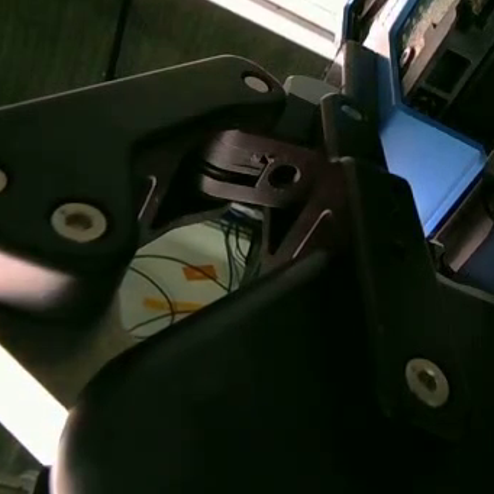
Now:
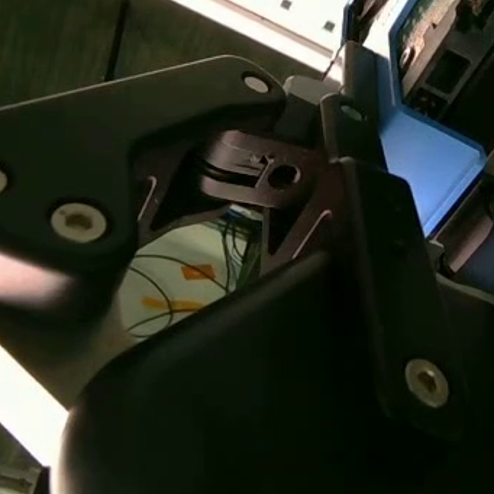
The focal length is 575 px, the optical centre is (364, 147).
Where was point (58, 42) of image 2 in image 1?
[58, 37]
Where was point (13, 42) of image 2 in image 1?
[12, 37]
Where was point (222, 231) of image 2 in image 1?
[224, 230]
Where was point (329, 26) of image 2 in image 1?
hidden
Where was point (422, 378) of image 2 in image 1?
on the gripper
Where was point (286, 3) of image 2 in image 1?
out of view
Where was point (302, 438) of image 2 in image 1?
on the gripper
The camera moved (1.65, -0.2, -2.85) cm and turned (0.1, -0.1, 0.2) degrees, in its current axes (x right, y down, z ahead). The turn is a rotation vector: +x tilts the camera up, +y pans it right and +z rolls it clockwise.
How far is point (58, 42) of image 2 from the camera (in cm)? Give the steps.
Same point in image 1: (58, 37)
Lens distortion: small
Corrected for the turn = (58, 37) rotated by (-0.1, 0.1, -0.2) degrees = (59, 39)
Shift in y = 39 − 42 = -3 px, too small to triangulate
Depth by eye ≈ 137.4 cm
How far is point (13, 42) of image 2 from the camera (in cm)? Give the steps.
Same point in image 1: (12, 37)
Lens distortion: small
Corrected for the turn = (12, 37) rotated by (-0.1, 0.1, -0.2) degrees = (13, 39)
Shift in y = 39 − 42 = -3 px, too small to triangulate
Depth by eye ≈ 138.1 cm
